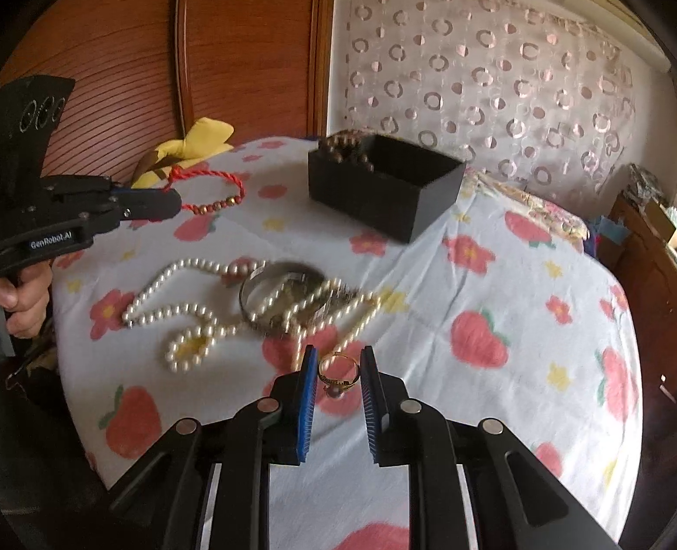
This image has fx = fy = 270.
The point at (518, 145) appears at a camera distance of 1451 millimeters.
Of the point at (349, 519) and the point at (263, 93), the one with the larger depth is the point at (263, 93).
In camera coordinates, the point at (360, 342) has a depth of 165 millimeters.
